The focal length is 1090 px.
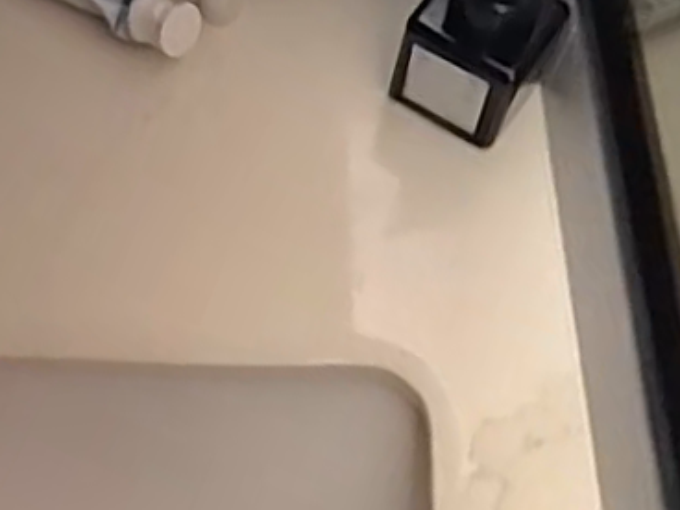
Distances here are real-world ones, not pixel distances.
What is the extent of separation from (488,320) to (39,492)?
25.4 centimetres

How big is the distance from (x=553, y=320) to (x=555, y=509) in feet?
0.318

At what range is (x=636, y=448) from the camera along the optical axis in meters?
0.579

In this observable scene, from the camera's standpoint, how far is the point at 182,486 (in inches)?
22.49

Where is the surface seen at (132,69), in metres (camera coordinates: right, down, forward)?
(-0.117, -0.104, 0.603)

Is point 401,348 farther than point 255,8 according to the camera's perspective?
No

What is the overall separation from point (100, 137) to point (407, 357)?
0.200 meters

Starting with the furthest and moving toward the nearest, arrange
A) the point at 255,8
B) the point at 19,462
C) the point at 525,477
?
the point at 255,8, the point at 19,462, the point at 525,477

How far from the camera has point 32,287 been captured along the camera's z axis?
53.0cm

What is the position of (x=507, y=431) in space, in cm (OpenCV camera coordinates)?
(8.0, 8.4, 52.9)

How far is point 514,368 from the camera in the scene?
547 mm

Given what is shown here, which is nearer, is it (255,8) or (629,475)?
(629,475)

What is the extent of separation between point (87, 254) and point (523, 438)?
23.3cm

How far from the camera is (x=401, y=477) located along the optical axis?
0.548 m

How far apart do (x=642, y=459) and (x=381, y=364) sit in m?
0.148

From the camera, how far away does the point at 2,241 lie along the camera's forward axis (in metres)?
0.541

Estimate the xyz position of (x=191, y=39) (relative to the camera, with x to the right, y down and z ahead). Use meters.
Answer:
(-0.082, -0.119, 0.596)

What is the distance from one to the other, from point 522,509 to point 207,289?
0.187 metres

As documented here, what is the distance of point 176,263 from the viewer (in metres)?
0.557

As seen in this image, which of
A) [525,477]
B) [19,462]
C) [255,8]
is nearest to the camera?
[525,477]

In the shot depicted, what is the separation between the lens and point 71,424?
575mm

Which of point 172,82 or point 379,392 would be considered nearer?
point 379,392

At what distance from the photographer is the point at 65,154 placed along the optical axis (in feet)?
1.859
